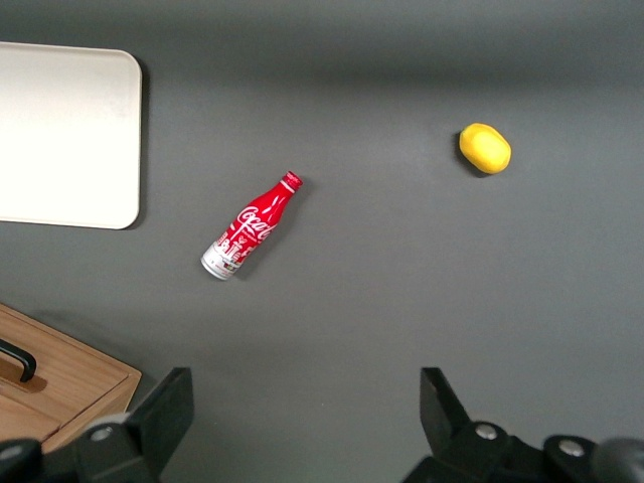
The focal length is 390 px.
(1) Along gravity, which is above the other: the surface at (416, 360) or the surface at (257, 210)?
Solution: the surface at (257, 210)
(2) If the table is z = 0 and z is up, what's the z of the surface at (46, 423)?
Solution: 17.4 cm
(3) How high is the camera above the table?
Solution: 60.7 cm
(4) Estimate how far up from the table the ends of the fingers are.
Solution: 45.9 cm
